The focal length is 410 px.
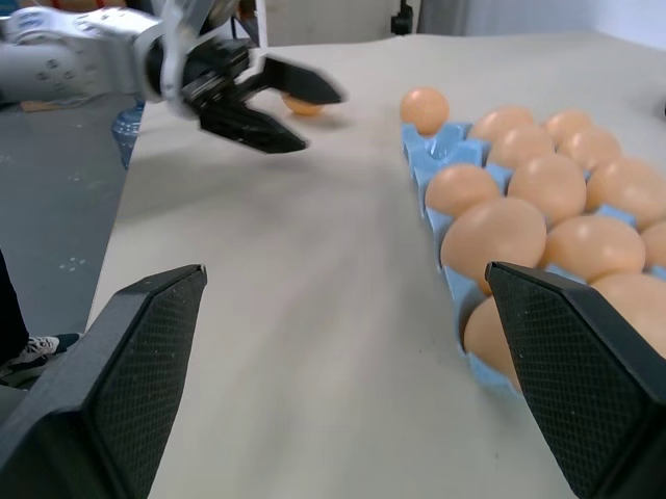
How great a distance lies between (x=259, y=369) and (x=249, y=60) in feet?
0.783

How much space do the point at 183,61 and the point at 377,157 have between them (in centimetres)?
16.4

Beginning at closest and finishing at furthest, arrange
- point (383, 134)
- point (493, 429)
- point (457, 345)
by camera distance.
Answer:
point (493, 429)
point (457, 345)
point (383, 134)

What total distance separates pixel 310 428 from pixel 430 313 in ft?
0.280

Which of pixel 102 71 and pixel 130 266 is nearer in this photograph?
pixel 130 266

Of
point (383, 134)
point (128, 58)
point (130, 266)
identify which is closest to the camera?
point (130, 266)

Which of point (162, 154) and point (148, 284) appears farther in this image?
point (162, 154)

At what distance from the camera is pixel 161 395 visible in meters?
0.075

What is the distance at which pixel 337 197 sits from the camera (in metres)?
0.296

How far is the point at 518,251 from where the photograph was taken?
0.187m

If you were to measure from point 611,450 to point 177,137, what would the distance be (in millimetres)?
389

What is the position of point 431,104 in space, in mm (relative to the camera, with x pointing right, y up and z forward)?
(95, 130, 372)

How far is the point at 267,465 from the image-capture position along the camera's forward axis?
0.488 feet

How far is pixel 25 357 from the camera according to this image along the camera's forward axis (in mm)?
1001

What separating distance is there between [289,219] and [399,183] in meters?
0.094

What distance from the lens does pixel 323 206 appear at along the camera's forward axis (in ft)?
0.939

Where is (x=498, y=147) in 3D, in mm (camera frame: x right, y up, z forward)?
(115, 68, 274)

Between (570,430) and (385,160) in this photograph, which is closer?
(570,430)

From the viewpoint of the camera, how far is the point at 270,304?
0.214m

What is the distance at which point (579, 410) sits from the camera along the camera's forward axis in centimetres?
6.8

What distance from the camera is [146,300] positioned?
7.3cm

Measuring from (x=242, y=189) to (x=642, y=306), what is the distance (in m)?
0.244

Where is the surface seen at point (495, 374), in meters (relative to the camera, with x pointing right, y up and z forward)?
(0.064, -0.048, 0.155)
